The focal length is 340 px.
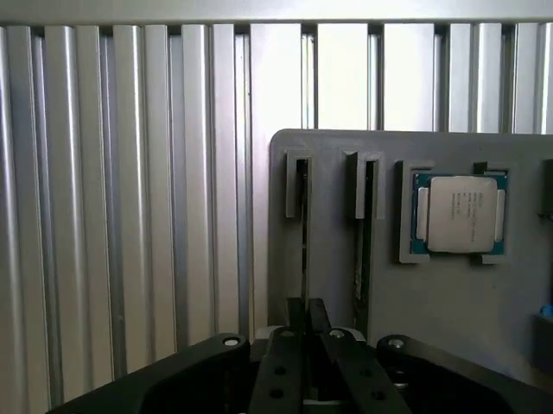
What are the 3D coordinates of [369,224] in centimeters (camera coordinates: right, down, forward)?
(4.8, 0.7, 17.5)

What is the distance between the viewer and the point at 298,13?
0.655 ft

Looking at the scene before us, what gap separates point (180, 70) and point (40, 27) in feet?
0.281

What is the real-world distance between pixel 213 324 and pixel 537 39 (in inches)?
10.28

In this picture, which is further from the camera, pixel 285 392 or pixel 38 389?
pixel 38 389

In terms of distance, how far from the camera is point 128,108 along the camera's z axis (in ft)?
0.663

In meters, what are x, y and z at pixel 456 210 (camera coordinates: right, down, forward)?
(0.098, 0.000, 0.184)

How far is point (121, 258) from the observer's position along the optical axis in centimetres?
20.8

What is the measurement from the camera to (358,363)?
8.9 centimetres

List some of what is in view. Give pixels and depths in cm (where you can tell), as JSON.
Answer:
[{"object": "CPU", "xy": [456, 213], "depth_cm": 18.4}, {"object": "grey holder", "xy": [389, 302], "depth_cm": 20.1}, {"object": "ribbed table", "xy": [130, 216], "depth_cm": 20.5}, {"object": "ram", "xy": [303, 234]}]

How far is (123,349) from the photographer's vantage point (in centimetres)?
20.9

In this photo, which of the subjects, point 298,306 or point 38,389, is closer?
point 298,306

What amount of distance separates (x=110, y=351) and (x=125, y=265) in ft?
0.179

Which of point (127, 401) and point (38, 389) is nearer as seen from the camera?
point (127, 401)

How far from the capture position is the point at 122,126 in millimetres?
203

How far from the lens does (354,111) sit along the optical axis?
20.3cm

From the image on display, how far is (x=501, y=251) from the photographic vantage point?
188 millimetres

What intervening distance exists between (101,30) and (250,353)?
205mm
